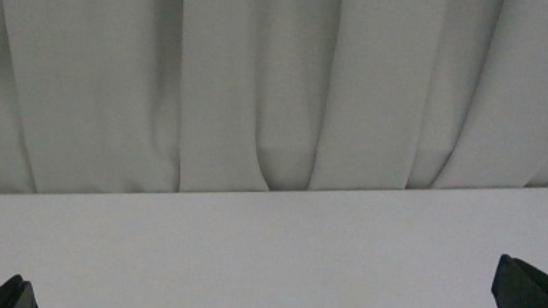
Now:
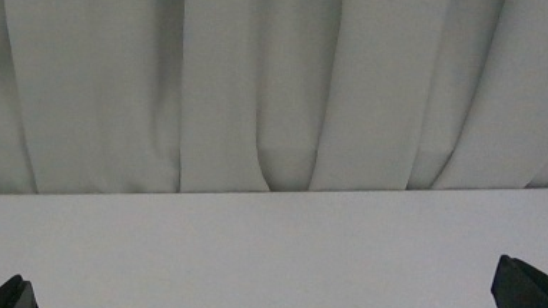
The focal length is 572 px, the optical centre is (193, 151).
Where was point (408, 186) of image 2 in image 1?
[407, 186]
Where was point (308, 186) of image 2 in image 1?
[307, 186]
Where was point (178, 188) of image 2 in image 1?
[177, 187]
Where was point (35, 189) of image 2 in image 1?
[34, 189]
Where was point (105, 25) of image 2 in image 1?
[103, 24]
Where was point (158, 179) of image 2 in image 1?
[157, 179]
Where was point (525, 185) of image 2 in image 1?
[525, 184]
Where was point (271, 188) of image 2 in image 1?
[270, 187]
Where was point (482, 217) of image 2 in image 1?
[482, 216]
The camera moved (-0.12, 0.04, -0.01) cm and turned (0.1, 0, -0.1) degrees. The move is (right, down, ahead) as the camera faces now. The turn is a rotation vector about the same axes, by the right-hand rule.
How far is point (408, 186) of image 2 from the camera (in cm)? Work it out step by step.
In image 1: (407, 186)
Lens distortion: small
Without the rotation = (407, 186) rotated by (-0.1, 0, 0.1) degrees = (407, 187)
Shift in x = 407 - 408 = -1 px, too small to triangulate
Depth by eye: about 59.2 cm
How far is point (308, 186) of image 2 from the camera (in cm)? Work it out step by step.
In image 1: (307, 186)
Lens distortion: small
Without the rotation = (307, 186) rotated by (-0.1, 0, 0.1) degrees = (307, 187)
Shift in x = 307 - 308 = -1 px, too small to triangulate
Depth by eye: about 58.8 cm
